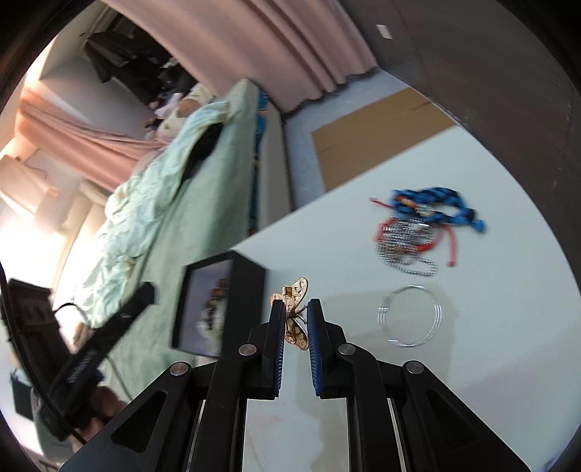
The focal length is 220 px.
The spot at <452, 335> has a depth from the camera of five inches.
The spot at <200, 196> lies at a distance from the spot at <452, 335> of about twenty-three inches.
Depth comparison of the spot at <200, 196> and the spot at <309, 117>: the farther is the spot at <309, 117>.
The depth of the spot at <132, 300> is six inches.
